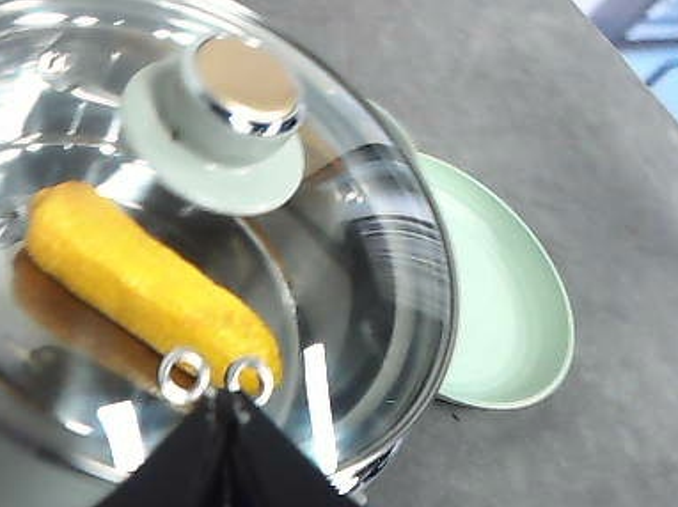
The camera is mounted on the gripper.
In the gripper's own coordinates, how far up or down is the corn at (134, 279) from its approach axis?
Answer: down by 5.7 cm
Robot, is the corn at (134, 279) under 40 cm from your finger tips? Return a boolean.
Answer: true
